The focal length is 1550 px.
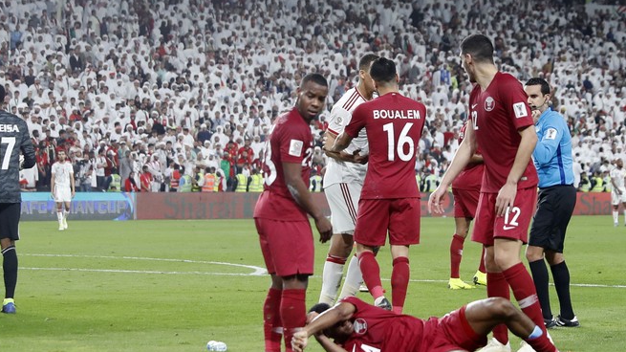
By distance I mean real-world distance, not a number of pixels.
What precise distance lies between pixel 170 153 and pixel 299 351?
36004 mm

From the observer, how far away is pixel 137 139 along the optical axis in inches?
1827

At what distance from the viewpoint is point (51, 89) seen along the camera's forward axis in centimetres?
4670

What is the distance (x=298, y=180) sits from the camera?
37.7 ft

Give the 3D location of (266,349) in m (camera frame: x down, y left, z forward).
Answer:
(1.30, 0.35, 11.68)

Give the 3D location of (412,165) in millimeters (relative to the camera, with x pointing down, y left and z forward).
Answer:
(-85, -842, 13117)

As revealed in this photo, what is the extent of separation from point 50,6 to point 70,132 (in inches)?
261

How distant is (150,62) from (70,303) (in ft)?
107

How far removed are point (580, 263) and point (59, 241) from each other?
1205 centimetres

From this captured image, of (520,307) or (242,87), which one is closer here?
(520,307)

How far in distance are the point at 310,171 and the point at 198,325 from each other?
3099 cm

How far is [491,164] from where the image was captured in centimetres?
1215

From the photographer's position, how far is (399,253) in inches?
555

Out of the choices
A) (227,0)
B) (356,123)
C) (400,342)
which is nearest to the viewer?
(400,342)

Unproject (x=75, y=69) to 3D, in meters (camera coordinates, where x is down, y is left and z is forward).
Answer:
(-3.28, 7.28, 48.04)

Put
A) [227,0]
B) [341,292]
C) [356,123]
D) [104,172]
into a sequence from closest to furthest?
1. [356,123]
2. [341,292]
3. [104,172]
4. [227,0]

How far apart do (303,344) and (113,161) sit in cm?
3504

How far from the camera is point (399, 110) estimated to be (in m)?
13.0

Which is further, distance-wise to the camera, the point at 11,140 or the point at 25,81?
the point at 25,81

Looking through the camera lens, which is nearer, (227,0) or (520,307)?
(520,307)

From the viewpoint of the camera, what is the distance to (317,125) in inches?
1955

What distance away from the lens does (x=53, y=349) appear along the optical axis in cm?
1278

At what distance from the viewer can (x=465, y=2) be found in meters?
60.8
